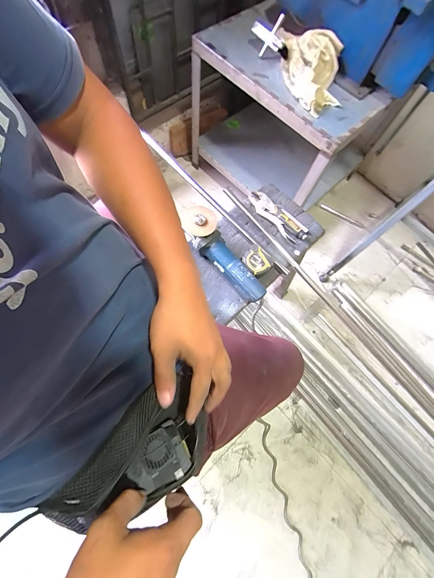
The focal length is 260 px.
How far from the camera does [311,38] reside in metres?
0.733

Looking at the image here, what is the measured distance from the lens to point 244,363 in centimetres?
52.0

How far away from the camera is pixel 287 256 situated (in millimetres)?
751

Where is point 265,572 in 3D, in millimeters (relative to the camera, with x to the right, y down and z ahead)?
(153, 887, 821)

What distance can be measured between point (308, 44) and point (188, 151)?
67.9cm

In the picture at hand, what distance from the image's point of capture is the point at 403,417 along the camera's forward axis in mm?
977

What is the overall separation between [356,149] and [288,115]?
0.642 m

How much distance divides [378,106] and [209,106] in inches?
37.30

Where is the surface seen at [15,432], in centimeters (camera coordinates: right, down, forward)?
(-14.1, 10.0, 18.4)

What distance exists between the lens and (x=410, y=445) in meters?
0.946

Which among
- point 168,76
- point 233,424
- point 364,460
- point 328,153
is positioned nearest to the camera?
point 233,424

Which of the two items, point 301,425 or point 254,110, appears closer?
point 301,425

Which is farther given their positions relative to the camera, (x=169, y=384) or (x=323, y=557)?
(x=323, y=557)

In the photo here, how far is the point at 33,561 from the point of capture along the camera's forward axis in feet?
2.648

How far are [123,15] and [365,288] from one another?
1.361 m

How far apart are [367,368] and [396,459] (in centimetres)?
31.4

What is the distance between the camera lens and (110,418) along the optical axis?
11.66 inches

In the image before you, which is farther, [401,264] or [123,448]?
[401,264]

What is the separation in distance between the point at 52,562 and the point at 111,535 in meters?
0.939

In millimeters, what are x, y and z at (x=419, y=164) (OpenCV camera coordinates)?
(855, -526, 1108)

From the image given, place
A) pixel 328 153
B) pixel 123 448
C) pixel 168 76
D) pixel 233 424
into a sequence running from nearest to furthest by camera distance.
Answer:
pixel 123 448 → pixel 233 424 → pixel 328 153 → pixel 168 76

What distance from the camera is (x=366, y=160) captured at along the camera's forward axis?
123.4 centimetres

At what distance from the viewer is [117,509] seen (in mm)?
270
